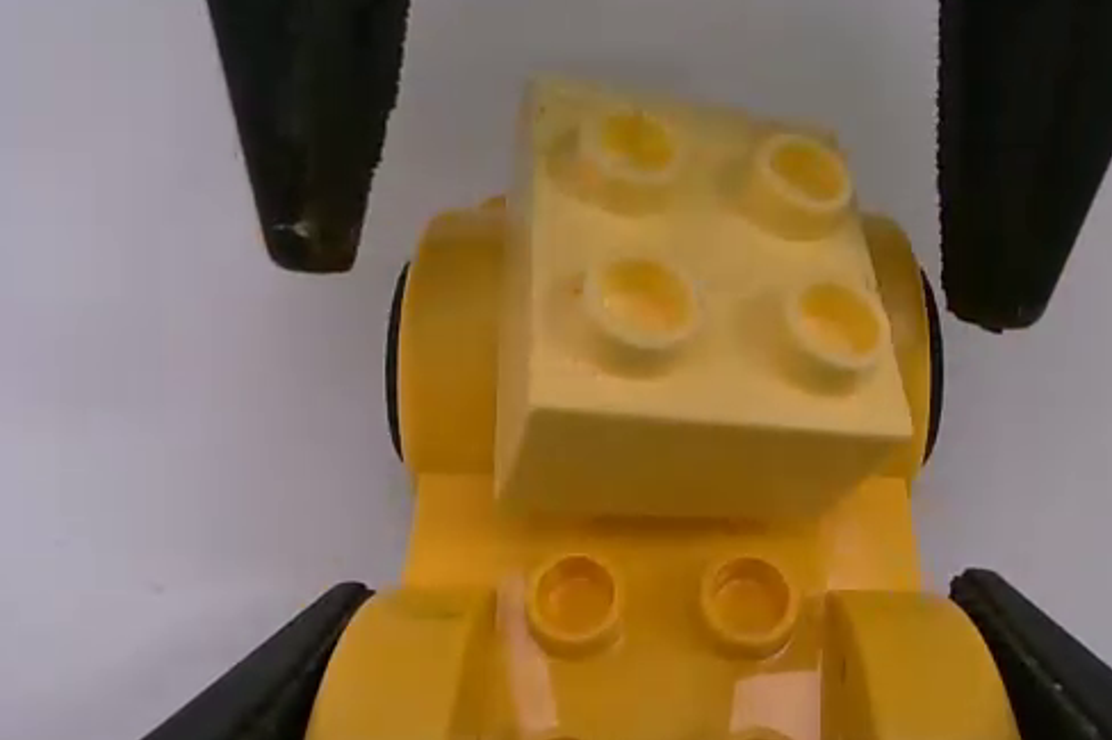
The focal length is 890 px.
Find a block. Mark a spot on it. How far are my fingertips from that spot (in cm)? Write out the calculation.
Where the fingertips would meet: pixel (662, 629), depth ≈ 9.5 cm
Block: pixel (696, 365), depth ≈ 7.4 cm
Ahead = object depth - fingertip depth = 7.4 - 9.5 = -2.1 cm
Right of the fingertips ≈ 0.3 cm
Down from the fingertips ≈ -3.0 cm
Distance = √(ahead² + right² + down²) = √((-2.1)² + 0.3² + (-3.0)²) = 3.7 cm
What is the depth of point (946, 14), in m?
0.099
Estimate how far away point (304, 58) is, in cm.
7.3
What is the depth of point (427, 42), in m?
0.167
